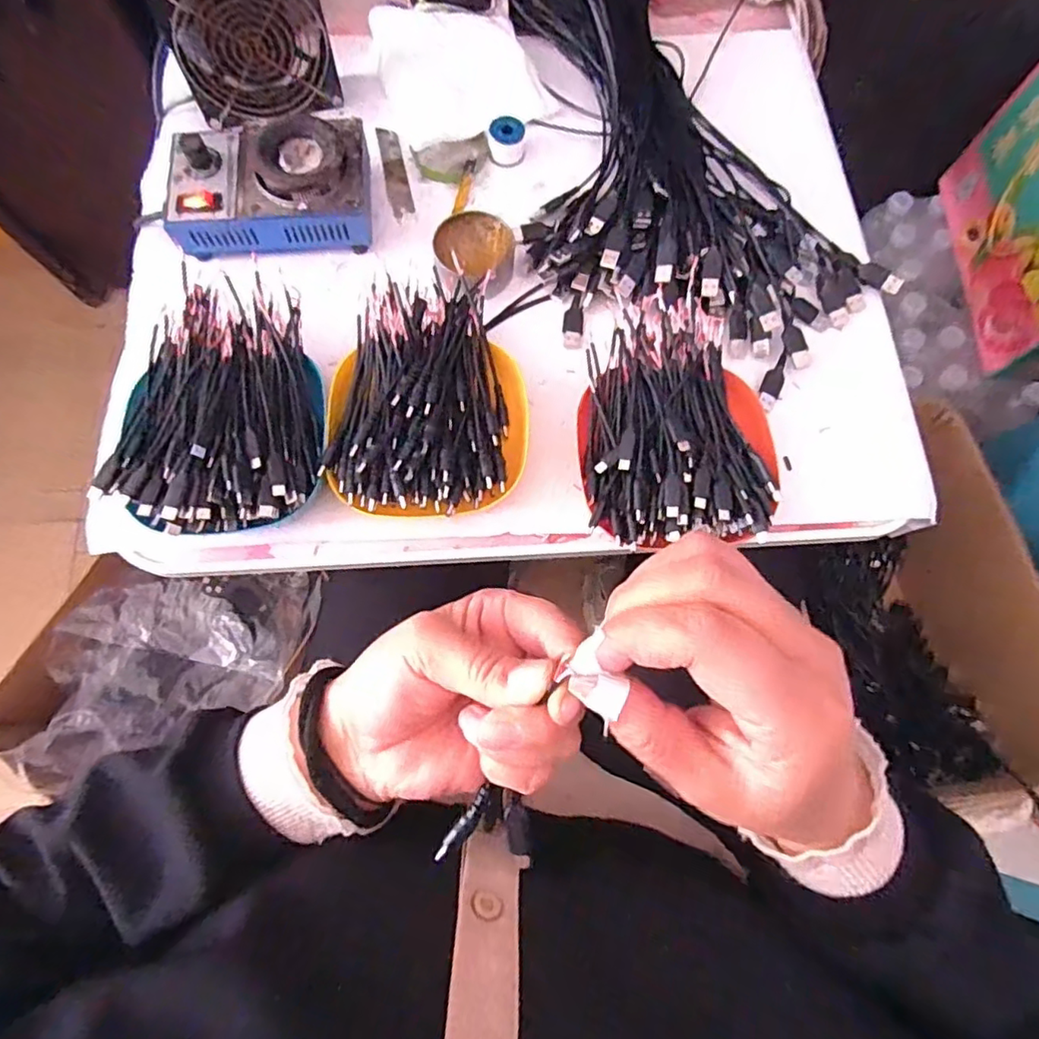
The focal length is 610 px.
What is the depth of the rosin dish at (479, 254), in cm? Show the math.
Edge pixels: (485, 212), (485, 298)
Actual size ~ 6.9 cm
Apparent size = 298 - 212 = 86 px
Depth = focal length * actual size / apparent size = 610 * 6.9 / 86 = 48.9 cm
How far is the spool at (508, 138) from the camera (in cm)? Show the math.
Edge pixels: (506, 115), (506, 167)
Actual size ~ 4.5 cm
Apparent size = 167 - 115 = 52 px
Depth = focal length * actual size / apparent size = 610 * 4.5 / 52 = 52.8 cm
